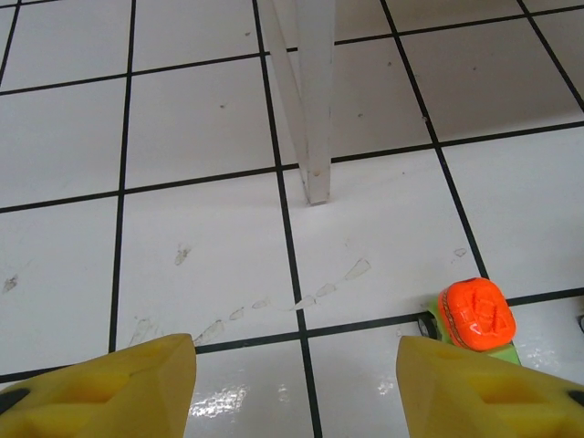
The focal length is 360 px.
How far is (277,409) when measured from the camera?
17.1 centimetres

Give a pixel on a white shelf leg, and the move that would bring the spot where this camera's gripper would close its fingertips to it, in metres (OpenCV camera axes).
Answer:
(315, 100), offset (0.008, -0.079, 0.042)

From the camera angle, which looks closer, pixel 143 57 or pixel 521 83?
pixel 521 83

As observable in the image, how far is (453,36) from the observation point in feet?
0.86

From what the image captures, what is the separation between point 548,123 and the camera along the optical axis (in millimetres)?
227

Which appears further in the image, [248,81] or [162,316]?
[248,81]

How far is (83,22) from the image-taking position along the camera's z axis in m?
0.29

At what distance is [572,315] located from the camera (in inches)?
7.09

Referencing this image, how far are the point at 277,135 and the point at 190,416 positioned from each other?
0.17 meters

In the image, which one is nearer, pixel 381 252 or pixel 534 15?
pixel 381 252

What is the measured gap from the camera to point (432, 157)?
222mm

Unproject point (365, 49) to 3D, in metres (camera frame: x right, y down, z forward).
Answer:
(0.055, -0.125, 0.261)

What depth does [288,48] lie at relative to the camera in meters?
0.27

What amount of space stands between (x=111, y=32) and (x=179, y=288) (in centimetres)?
22.3

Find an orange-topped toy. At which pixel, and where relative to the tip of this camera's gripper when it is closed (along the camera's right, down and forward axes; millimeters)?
(474, 315), offset (75, 5, 55)

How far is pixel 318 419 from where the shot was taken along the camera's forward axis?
0.552ft

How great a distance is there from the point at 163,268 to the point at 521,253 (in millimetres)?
197

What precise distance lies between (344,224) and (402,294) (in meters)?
0.05

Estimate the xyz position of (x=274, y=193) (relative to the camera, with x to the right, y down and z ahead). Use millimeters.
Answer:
(-10, -16, 218)
